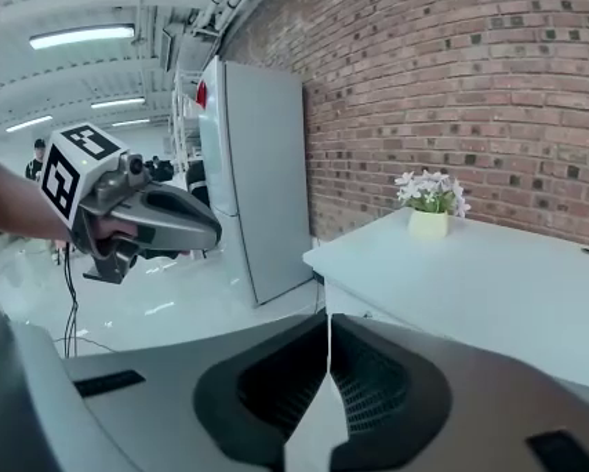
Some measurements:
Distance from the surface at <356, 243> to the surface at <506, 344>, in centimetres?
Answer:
43.5 cm.
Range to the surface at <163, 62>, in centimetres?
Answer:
255.7 cm.
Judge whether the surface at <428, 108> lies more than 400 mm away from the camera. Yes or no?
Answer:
Yes.
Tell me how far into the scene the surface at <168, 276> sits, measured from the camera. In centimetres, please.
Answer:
195.5 cm.
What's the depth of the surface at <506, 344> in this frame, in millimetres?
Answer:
209 mm.
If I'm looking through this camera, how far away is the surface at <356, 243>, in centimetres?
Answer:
59.0 cm.
